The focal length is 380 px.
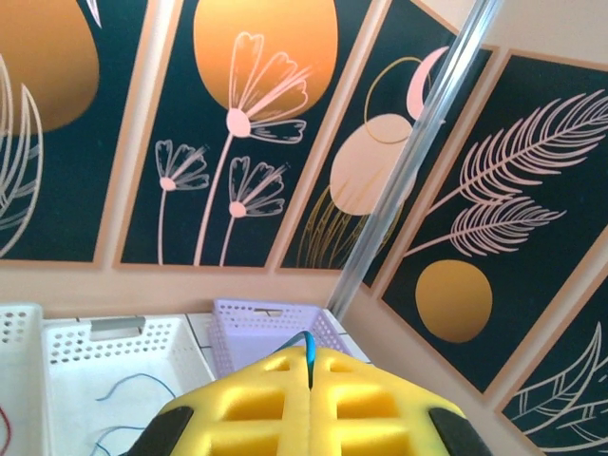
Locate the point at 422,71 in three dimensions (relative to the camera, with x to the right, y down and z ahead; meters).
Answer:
(0.258, -0.340, 0.802)

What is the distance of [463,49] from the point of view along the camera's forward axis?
31.42 inches

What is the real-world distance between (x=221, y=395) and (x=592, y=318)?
0.741 m

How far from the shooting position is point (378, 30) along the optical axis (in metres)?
0.697

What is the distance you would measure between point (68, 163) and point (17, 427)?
1.162 ft

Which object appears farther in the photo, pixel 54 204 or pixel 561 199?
pixel 561 199

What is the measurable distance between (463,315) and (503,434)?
0.226 meters

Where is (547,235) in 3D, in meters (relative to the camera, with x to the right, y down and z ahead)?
(0.443, 0.009, 0.672)

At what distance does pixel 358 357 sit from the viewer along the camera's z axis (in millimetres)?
882

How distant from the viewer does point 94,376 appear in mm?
569

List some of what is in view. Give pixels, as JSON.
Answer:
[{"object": "blue cable", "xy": [310, 349]}]

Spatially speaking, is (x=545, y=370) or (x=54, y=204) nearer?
(x=54, y=204)

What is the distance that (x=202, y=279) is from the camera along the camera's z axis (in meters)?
0.782

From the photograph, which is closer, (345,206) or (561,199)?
(561,199)

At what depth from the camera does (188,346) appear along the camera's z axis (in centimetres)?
61.7

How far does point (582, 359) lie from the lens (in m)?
0.618

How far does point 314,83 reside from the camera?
0.686 meters

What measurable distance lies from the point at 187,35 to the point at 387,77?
40.6 cm
